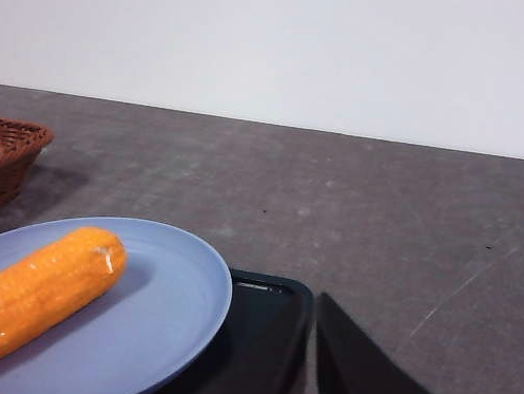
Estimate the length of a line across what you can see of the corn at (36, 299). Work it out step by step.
True size ≈ 4.3 cm
Edges: (16, 263), (52, 326)
Size in the image = sqrt((52 - 16)^2 + (326 - 263)^2) = 73 px
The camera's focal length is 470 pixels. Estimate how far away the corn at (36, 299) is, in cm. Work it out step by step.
Distance = focal length * true size / size in the image = 470 * 4.3 / 73 = 27.7 cm
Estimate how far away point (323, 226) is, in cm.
47.4
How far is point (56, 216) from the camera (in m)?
0.445
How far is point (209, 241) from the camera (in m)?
0.430
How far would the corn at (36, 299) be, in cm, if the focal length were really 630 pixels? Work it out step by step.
Distance = focal length * true size / size in the image = 630 * 4.3 / 73 = 37.1 cm
